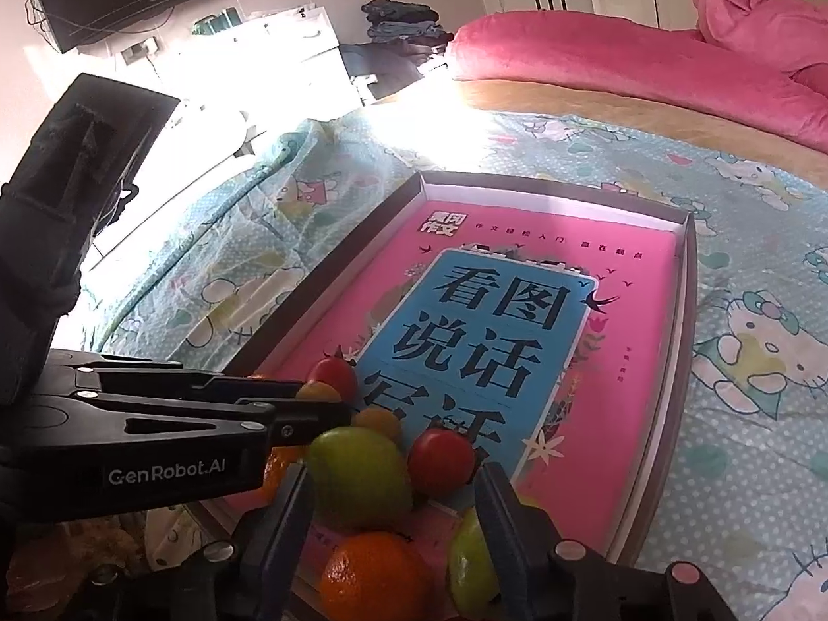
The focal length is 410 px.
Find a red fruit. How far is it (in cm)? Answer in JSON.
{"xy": [440, 461], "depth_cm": 16.1}
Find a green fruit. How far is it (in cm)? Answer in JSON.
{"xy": [356, 467], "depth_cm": 14.1}
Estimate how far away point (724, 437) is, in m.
0.150
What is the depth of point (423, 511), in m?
0.172
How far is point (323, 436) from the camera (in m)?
0.152
